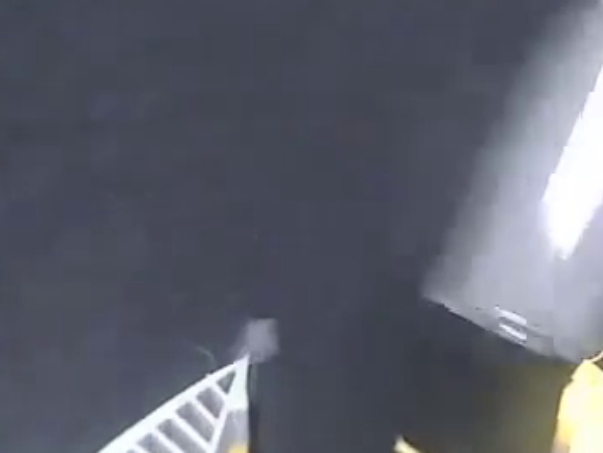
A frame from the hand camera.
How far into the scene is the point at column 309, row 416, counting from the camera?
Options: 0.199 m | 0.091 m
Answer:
0.199 m
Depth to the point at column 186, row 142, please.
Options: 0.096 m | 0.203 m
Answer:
0.203 m
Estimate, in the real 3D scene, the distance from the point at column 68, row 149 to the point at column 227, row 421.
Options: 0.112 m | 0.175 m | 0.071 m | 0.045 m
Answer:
0.112 m
